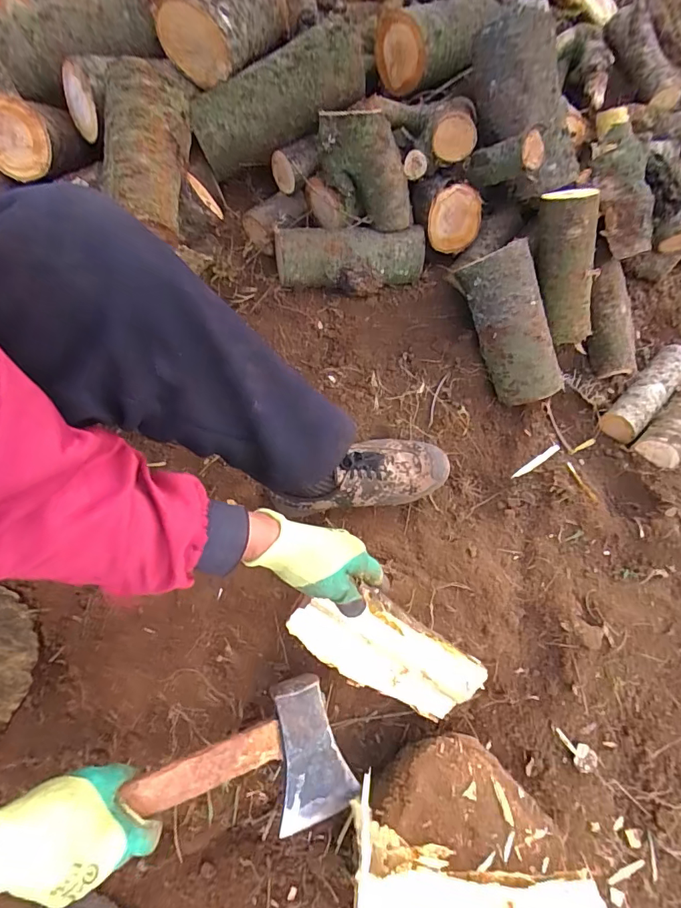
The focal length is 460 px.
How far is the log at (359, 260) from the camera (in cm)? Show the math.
Edges: (275, 259), (425, 259)
Actual span: about 26.3 cm
Span in pixels = 425 - 275 = 150 px
Depth = focal length * actual span / span in pixels = 460 * 26.3 / 150 = 80.7 cm
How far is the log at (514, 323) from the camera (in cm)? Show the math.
Edges: (488, 254), (532, 403)
Actual span: about 26.1 cm
Span in pixels = sqrt((532 - 488)^2 + (403 - 254)^2) = 155 px
Depth = focal length * actual span / span in pixels = 460 * 26.1 / 155 = 77.5 cm
